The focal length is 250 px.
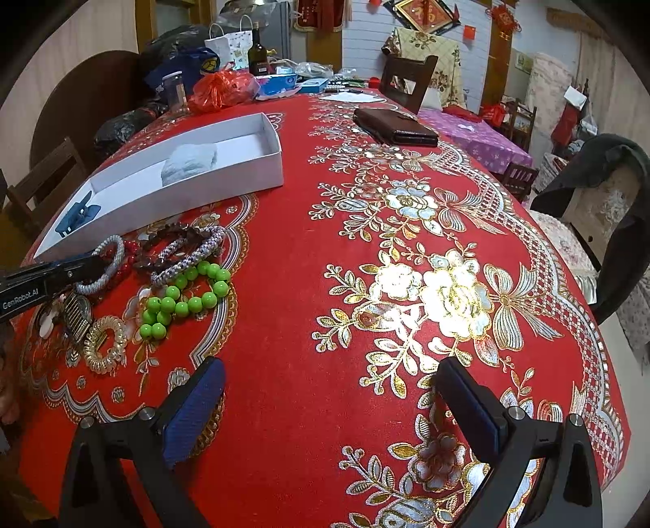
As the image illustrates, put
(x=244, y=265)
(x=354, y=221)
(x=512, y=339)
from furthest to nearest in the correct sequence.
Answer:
(x=354, y=221), (x=244, y=265), (x=512, y=339)

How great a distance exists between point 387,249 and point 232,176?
0.14 m

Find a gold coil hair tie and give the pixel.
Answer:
(103,341)

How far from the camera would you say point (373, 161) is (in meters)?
0.25

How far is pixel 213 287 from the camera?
0.14 m

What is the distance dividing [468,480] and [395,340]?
0.08m

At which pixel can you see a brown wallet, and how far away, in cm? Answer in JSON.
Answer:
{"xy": [394, 128], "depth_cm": 28.5}

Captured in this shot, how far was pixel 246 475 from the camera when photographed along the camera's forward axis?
82mm

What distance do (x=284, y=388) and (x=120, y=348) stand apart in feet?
0.36

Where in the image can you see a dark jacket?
(627, 247)

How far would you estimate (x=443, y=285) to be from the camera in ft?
0.47

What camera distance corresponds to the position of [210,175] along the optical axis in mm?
179

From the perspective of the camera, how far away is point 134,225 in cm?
18.4

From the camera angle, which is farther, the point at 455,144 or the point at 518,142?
the point at 518,142

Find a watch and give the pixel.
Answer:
(75, 312)

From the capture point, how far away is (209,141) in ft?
1.02

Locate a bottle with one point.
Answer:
(256, 48)

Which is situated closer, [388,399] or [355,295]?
[388,399]

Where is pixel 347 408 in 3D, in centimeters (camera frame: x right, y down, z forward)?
(0.9, 5.3, 10.3)

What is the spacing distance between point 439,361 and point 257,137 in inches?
14.34

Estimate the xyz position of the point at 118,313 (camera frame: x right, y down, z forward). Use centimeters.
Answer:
(-14.8, 1.8, 13.2)

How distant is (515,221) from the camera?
0.19 meters
